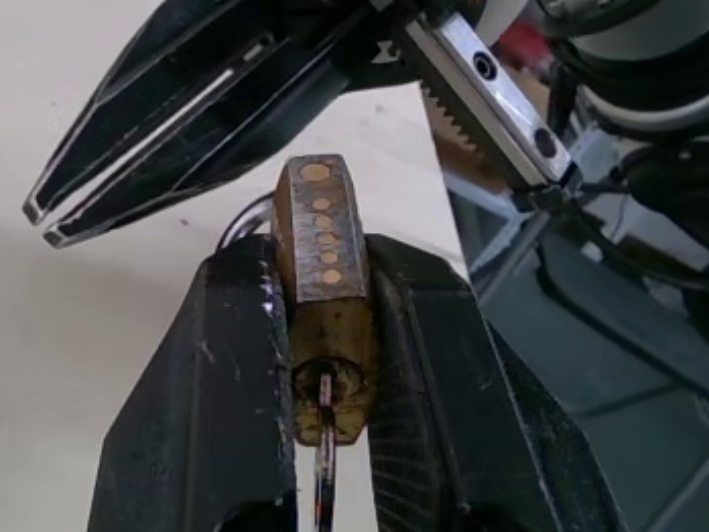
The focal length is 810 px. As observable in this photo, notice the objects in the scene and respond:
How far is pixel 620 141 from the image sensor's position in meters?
0.317

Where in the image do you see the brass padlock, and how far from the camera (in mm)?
(321,289), 87 mm

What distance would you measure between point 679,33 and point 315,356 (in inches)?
9.15

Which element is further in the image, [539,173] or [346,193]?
[539,173]

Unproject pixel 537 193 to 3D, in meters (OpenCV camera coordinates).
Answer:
(0.033, -0.014, 0.155)

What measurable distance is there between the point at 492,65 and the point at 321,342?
8.8 cm

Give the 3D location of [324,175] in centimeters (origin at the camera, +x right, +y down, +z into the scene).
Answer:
(-0.4, -1.2, 10.6)

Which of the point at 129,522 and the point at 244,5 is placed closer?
the point at 129,522

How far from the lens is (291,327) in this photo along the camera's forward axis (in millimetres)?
86

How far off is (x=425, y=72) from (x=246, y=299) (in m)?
0.087

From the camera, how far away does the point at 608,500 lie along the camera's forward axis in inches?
2.64

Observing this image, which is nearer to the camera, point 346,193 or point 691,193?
point 346,193

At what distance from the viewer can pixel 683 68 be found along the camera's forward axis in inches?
11.10

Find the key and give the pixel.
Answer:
(321,490)

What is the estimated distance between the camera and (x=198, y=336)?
74 millimetres

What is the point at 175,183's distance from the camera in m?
0.131

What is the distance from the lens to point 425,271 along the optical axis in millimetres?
88

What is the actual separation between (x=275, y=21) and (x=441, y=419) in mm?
97

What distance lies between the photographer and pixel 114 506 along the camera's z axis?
0.062 metres
